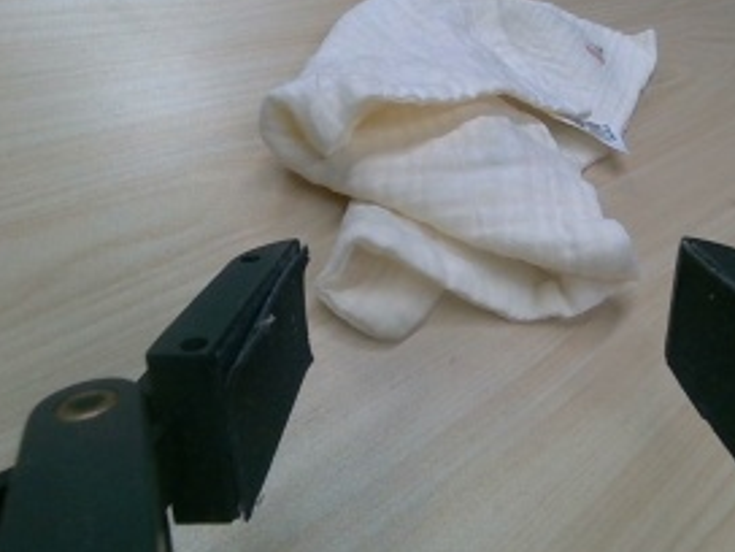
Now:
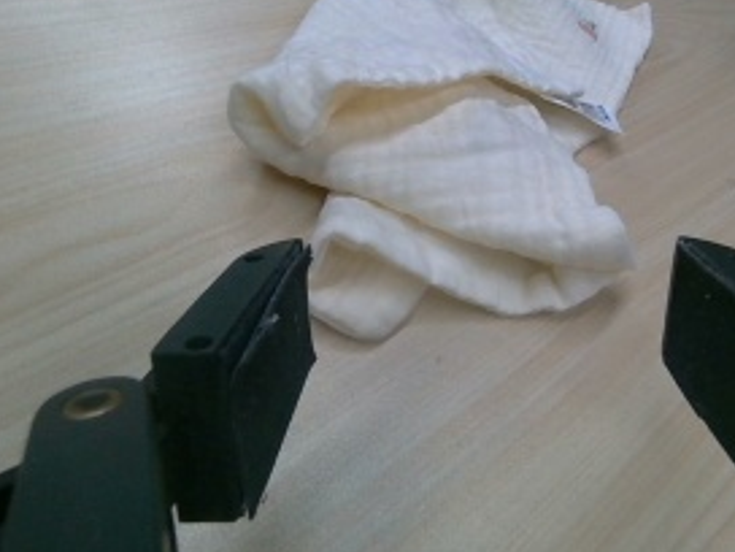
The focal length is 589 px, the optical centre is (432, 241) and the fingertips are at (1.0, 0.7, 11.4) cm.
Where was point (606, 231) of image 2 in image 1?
[612, 243]
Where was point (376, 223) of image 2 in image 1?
[397, 229]
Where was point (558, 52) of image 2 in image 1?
[566, 74]
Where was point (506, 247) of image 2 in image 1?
[517, 255]
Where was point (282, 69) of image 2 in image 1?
[312, 83]
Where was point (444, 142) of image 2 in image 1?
[460, 155]
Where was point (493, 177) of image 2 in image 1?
[506, 189]
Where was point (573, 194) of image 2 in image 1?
[581, 207]
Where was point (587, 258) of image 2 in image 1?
[594, 268]
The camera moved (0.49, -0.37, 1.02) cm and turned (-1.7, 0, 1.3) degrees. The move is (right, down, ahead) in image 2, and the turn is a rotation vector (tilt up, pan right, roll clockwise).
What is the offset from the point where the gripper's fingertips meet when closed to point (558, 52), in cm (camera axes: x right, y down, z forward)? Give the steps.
Match in image 1: (566, 74)
Lens distortion: small
With the camera's turn undone = (566, 74) rotated by (1.7, 0, -1.3) degrees = (563, 52)
Parallax in x = 563 - 558 = 5 px, too small to triangulate
Depth: about 30.2 cm
Right of the camera = (x - centre x) * depth / focal length = (558 - 432) * 30.2 / 589 = 6.5 cm
Down from the camera = (y - centre y) * depth / focal length = (52 - 241) * 30.2 / 589 = -9.7 cm
Offset = (right, down, depth) - fingertips = (6.5, -9.7, 30.2) - (1.0, 0.7, 11.4) = (5.5, -10.4, 18.8) cm
Between the fingers? no
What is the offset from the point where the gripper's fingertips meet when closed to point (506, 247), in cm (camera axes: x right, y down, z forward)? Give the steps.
Match in image 1: (517, 255)
Lens distortion: small
With the camera's turn undone = (517, 255) rotated by (1.7, 0, -1.3) degrees = (517, 236)
Parallax in x = 517 - 506 = 11 px
Pixels from centre = 517 - 432 = 85 px
Depth = (focal length * move right - pixels from centre * move ahead) / parallax = (589 * 0.49 - 85 * 1.02) / 11 = (288.61 - 86.7) / 11 = 201.91 / 11 = 18.4 cm
Right of the camera = (x - centre x) * depth / focal length = (506 - 432) * 18.4 / 589 = 2.3 cm
Down from the camera = (y - centre y) * depth / focal length = (247 - 241) * 18.4 / 589 = 0.2 cm
Offset = (right, down, depth) - fingertips = (2.3, 0.2, 18.4) - (1.0, 0.7, 11.4) = (1.3, -0.5, 7.0) cm
Between the fingers? no
